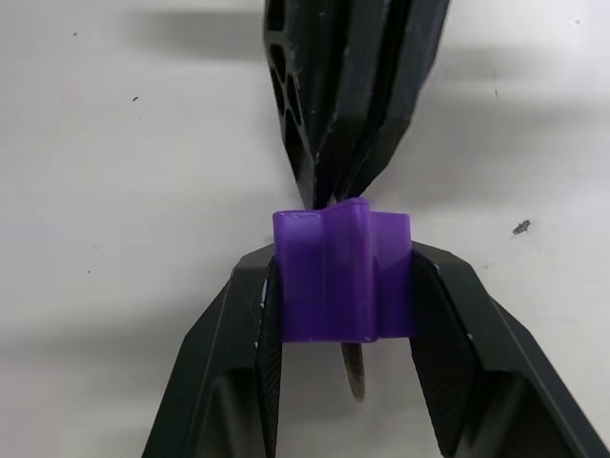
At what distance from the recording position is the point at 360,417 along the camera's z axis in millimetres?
84

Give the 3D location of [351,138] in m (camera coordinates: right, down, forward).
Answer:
(0.009, -0.017, 0.074)

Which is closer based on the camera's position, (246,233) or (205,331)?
(205,331)

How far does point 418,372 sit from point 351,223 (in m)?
0.036

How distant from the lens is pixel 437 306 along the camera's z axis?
7.0 centimetres

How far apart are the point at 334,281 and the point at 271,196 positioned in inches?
1.52

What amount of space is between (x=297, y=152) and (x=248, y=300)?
37 millimetres

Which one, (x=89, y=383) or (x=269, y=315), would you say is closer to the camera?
(x=269, y=315)

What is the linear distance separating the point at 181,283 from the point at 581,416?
89 mm

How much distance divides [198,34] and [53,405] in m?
0.114

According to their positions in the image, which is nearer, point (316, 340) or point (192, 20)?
point (316, 340)

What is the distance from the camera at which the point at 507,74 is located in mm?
124

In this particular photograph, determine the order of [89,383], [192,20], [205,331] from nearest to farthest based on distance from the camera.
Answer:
[205,331] < [89,383] < [192,20]

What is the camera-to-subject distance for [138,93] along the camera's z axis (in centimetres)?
11.5

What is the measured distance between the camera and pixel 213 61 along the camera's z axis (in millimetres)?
119

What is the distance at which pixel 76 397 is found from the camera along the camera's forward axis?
9.1cm

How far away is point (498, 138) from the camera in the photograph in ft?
0.397

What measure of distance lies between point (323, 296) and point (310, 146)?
32mm

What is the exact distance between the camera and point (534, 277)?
11.3cm

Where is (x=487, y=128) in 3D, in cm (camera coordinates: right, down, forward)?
(5.9, -3.2, 12.0)

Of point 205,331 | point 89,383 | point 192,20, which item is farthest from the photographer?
point 192,20

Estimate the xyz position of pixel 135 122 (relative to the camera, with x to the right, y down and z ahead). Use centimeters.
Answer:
(-5.1, -3.1, 11.2)

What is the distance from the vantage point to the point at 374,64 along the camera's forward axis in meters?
0.067
